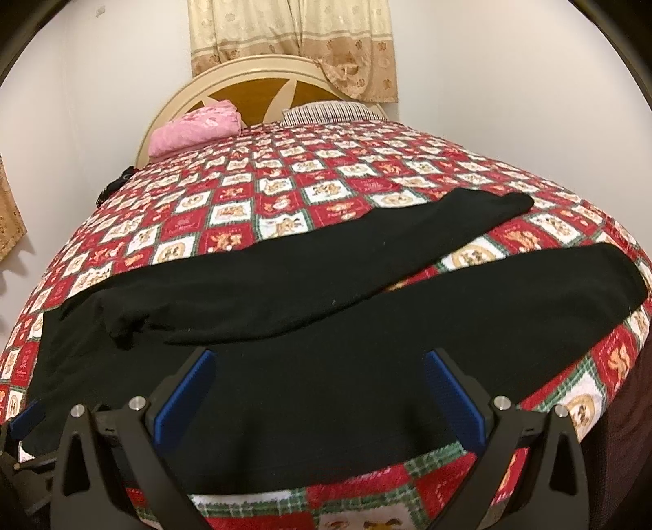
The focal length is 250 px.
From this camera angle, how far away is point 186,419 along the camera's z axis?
0.078 meters

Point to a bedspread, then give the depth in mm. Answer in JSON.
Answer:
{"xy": [253, 195], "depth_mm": 411}

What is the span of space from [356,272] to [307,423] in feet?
0.467

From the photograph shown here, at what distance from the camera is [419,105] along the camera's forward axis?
125.3 cm

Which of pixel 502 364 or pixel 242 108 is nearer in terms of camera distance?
pixel 502 364

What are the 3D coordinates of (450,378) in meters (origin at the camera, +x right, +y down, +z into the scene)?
(0.053, 0.040, 0.085)

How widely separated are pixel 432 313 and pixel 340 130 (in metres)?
0.866

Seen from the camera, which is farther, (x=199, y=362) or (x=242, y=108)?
(x=242, y=108)

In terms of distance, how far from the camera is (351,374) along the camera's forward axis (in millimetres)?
165

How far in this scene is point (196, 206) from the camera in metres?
0.407

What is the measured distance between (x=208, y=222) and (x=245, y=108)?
3.770 feet

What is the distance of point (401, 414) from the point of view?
0.137 meters

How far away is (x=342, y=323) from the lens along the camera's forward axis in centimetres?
19.8

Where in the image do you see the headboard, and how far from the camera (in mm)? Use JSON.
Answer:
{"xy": [244, 95], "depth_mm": 1054}

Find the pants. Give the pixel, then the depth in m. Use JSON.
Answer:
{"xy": [285, 367], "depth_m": 0.175}

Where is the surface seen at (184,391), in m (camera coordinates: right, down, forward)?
(-0.052, 0.044, 0.080)

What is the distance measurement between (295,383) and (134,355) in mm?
163

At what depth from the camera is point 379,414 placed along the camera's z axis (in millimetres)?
140

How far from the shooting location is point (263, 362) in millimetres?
179

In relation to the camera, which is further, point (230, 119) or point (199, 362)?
point (230, 119)
